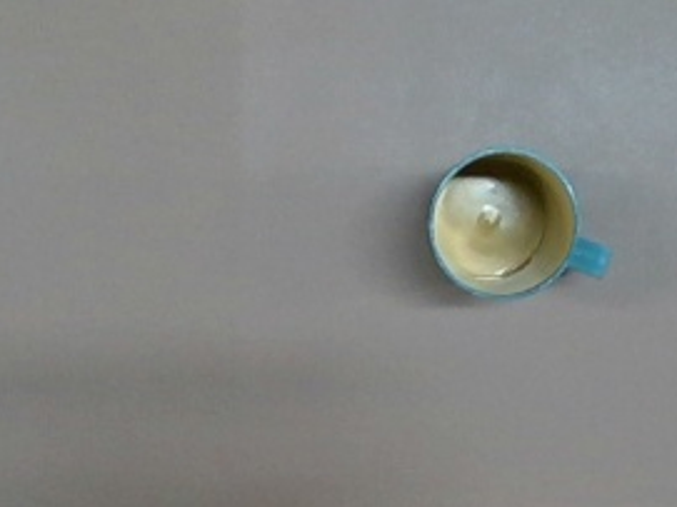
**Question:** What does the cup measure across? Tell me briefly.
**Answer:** About 9.6 cm across.

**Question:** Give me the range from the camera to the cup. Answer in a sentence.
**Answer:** The camera is 61.7 cm from the cup.

